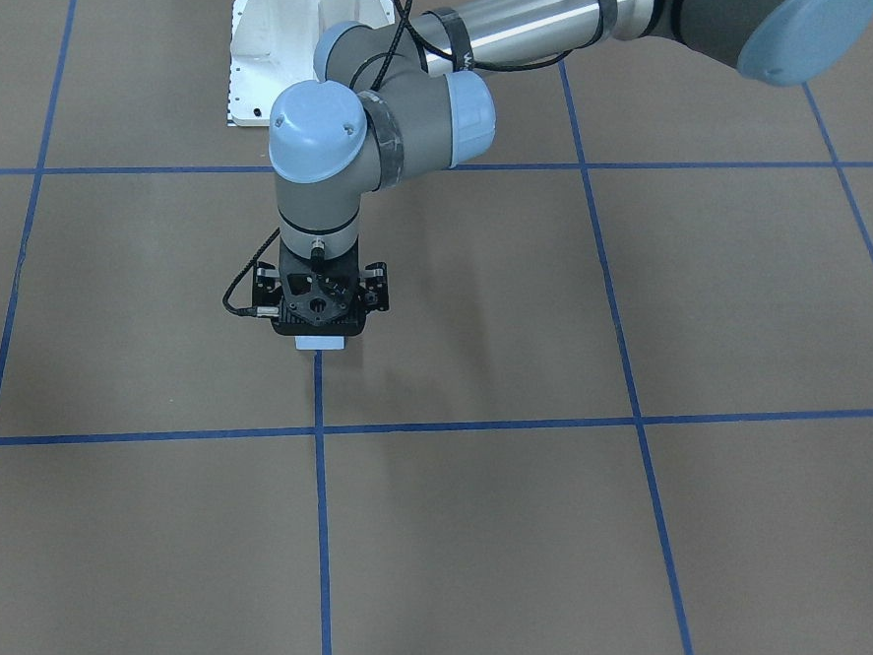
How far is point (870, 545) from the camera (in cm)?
81.0
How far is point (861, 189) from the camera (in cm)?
103.2
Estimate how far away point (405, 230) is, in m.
0.96
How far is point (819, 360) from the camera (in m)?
0.91
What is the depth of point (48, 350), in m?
0.86
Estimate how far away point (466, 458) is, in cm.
83.0
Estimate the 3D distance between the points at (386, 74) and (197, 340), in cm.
43.4
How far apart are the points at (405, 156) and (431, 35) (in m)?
0.17
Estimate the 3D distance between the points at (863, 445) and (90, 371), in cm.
98.0
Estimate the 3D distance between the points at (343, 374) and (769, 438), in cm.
54.3
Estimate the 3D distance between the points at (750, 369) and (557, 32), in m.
0.51
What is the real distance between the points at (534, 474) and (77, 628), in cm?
54.4
